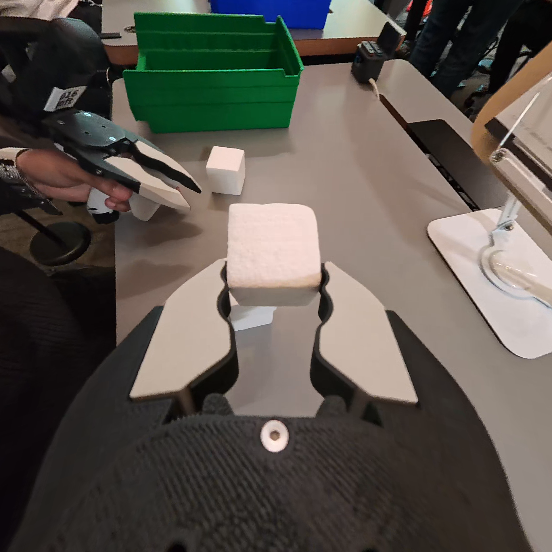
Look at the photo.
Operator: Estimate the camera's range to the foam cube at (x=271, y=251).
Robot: around 120 millimetres
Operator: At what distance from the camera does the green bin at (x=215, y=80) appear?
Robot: around 374 millimetres
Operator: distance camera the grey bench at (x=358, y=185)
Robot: around 418 millimetres
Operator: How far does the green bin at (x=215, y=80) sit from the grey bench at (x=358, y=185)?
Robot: around 293 millimetres
